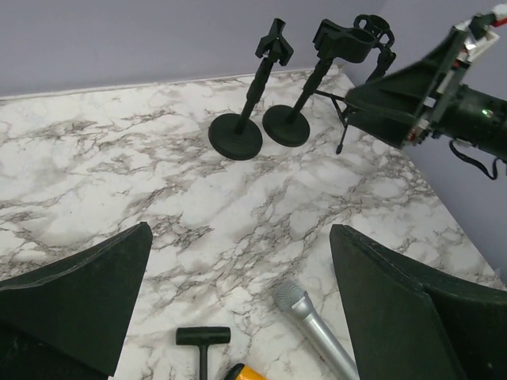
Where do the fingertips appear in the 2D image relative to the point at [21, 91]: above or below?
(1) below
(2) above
(1)

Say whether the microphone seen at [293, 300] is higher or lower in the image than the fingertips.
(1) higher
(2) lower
(2)

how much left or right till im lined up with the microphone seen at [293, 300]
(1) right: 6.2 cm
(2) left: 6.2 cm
(1)

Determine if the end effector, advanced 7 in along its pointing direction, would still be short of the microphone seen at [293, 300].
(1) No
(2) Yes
(1)

